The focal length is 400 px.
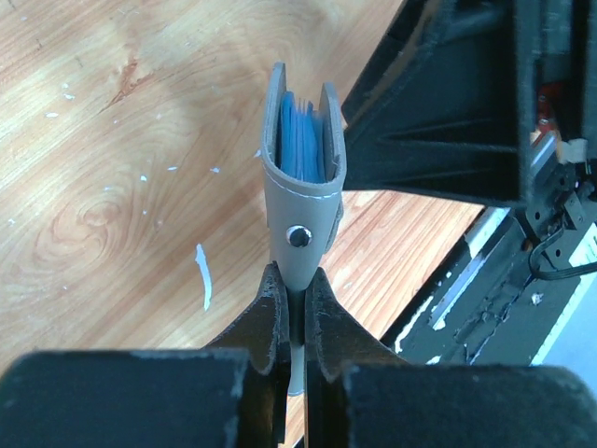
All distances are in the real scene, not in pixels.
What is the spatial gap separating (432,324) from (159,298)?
0.593 ft

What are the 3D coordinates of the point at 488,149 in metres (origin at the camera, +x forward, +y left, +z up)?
(0.129, -0.061, 0.024)

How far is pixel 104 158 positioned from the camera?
0.605ft

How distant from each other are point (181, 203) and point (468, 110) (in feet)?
0.445

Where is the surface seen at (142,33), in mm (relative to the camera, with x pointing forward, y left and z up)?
(189, 73, 89)

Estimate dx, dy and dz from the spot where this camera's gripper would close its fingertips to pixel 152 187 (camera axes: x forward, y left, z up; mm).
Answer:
(45, 70, 37)

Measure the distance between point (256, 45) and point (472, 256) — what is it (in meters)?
0.203

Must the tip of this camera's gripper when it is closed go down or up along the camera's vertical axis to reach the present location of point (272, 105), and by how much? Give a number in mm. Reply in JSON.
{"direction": "up", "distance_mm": 56}

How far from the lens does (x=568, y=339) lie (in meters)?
0.338

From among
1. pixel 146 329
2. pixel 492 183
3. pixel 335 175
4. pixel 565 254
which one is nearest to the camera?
pixel 335 175

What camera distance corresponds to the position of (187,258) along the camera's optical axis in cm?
20.2

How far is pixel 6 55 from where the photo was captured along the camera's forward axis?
0.549ft

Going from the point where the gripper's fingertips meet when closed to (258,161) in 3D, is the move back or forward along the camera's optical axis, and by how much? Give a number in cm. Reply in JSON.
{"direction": "forward", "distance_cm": 6.7}

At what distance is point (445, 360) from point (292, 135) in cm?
22.5

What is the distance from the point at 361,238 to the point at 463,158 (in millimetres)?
112

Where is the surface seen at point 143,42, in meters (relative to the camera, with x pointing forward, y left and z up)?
(0.190, 0.073, 0.085)

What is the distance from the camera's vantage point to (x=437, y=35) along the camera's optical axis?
0.106m

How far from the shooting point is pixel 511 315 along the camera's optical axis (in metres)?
0.303

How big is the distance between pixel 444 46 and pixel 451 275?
0.646 ft

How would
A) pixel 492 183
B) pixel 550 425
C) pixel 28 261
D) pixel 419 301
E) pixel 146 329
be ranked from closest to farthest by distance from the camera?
pixel 550 425 → pixel 492 183 → pixel 28 261 → pixel 146 329 → pixel 419 301

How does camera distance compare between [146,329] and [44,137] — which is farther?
[146,329]

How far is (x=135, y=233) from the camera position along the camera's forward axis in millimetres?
191

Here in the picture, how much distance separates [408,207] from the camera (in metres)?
0.261

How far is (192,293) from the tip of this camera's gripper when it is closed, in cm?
7.8

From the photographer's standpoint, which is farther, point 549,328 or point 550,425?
point 549,328

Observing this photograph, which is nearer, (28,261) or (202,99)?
(28,261)

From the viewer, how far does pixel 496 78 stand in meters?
0.118
